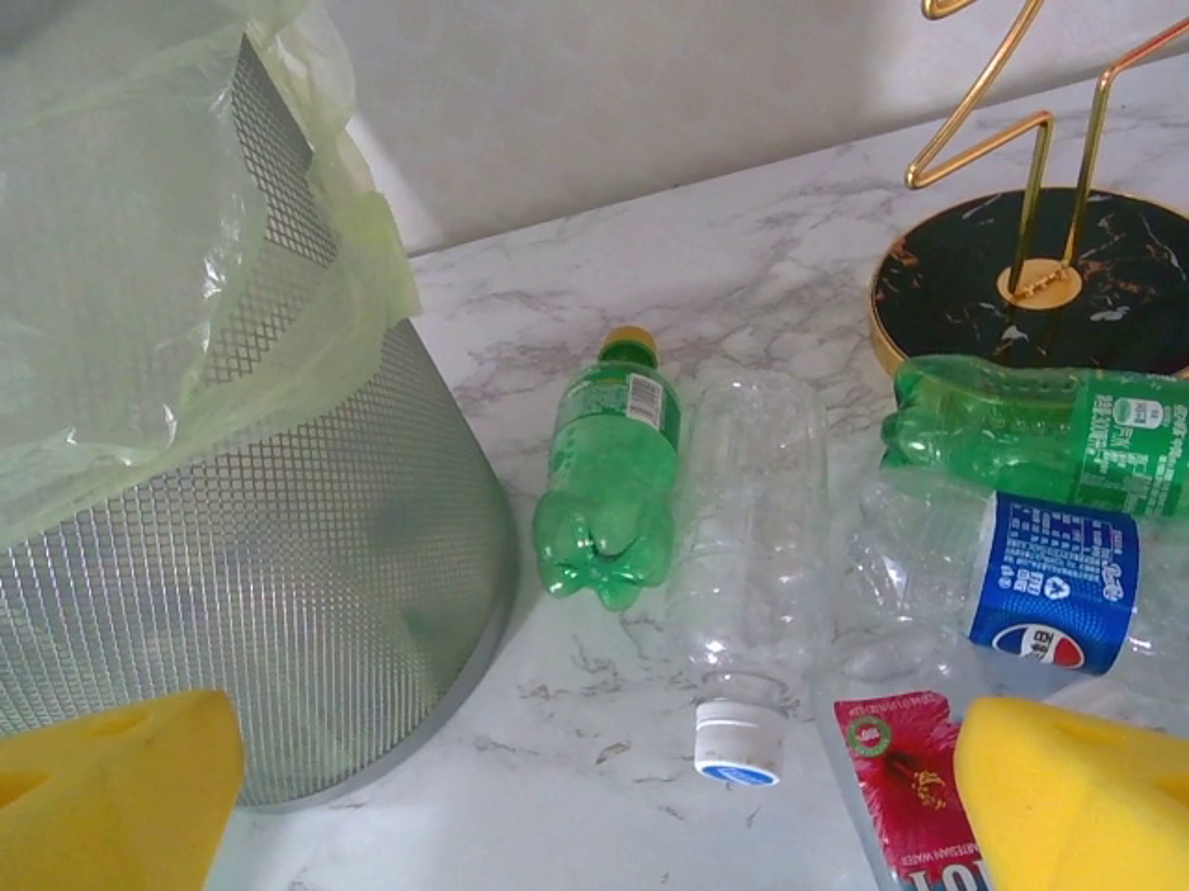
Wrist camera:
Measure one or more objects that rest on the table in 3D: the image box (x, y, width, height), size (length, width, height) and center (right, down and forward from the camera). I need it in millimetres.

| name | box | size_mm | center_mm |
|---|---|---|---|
| clear plastic bottle | [665, 371, 167, 414] | [177, 62, 43] | [66, 50, 305] |
| green plastic bottle | [533, 327, 147, 284] | [153, 54, 59] | [15, 4, 353] |

